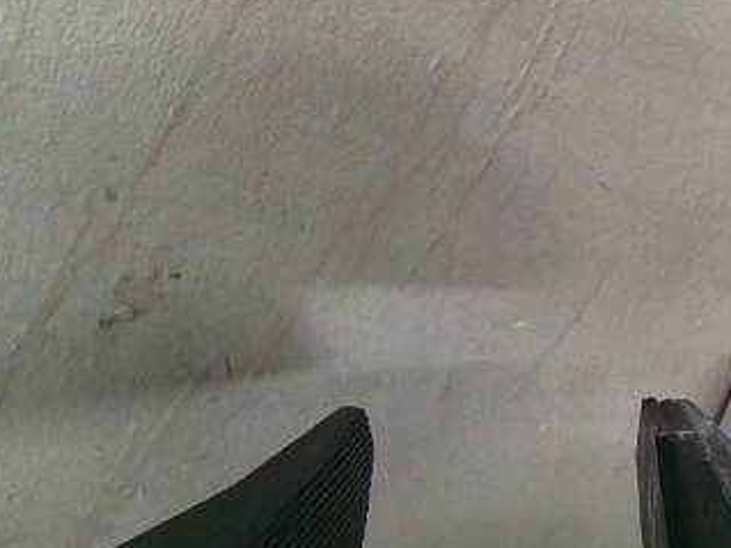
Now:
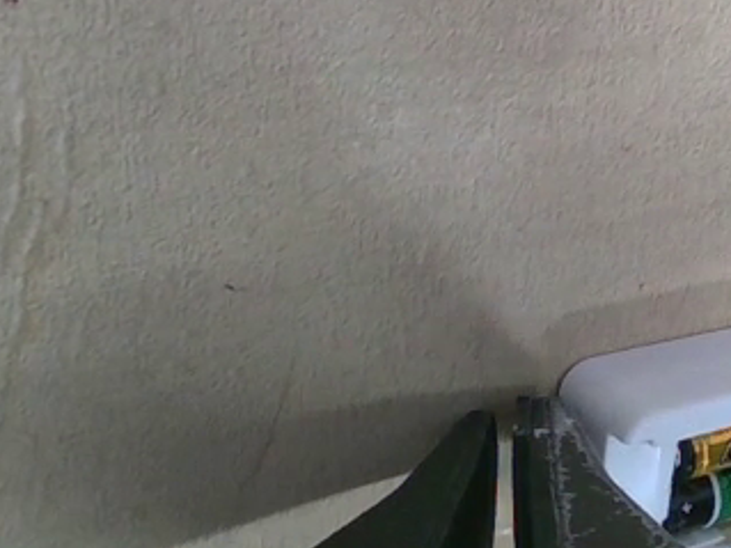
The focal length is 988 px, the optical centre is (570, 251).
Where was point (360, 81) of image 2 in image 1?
[726, 64]
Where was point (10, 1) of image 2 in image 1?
out of view
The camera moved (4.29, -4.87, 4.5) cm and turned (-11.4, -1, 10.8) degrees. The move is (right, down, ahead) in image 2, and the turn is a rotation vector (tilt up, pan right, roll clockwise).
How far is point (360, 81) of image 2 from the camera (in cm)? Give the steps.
Same point in image 1: (726, 64)
Lens distortion: small
Without the rotation = (726, 64) rotated by (11.4, 1, -10.8) degrees = (694, -180)
Shift in x = 694 - 360 = 334 px
Pixels from centre = 694 - 570 = 124 px
Depth = (focal length * move right - pixels from centre * move ahead) / shift = (988 * 4.29 - 124 * 4.5) / 334 = (4238.52 - 558) / 334 = 3680.52 / 334 = 11.0 cm
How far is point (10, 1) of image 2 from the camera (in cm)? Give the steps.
Same point in image 1: out of view, so can't triangulate
Depth by eye ~ 8.9 cm
